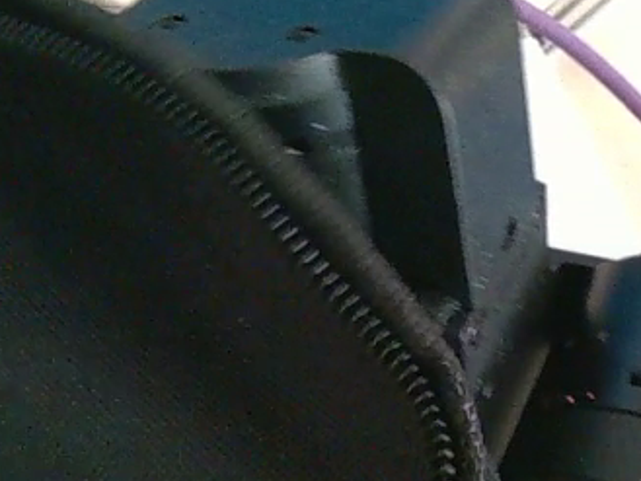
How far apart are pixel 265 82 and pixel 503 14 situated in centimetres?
4.3

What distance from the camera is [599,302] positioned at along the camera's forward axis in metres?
0.163

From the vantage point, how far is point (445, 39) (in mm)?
117

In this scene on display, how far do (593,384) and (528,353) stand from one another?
0.067ft

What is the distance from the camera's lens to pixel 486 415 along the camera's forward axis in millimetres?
144

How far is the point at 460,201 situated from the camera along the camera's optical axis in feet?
0.401

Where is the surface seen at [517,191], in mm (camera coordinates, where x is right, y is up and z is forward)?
(38, 9, 145)

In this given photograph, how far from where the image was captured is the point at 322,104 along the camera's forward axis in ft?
0.393

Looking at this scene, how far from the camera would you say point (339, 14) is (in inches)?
4.94

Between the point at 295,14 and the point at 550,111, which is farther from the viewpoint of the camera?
the point at 550,111

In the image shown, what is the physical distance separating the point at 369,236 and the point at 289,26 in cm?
3.7

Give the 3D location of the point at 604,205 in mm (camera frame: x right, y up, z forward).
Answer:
(278, 35, 721)

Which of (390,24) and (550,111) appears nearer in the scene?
(390,24)

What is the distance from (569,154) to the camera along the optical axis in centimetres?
72.7

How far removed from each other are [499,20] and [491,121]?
0.056 feet

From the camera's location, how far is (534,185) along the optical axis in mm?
152

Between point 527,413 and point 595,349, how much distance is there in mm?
20

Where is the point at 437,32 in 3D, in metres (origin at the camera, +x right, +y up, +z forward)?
(0.018, 0.032, 0.117)

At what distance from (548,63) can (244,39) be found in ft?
2.328

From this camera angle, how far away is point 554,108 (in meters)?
0.746
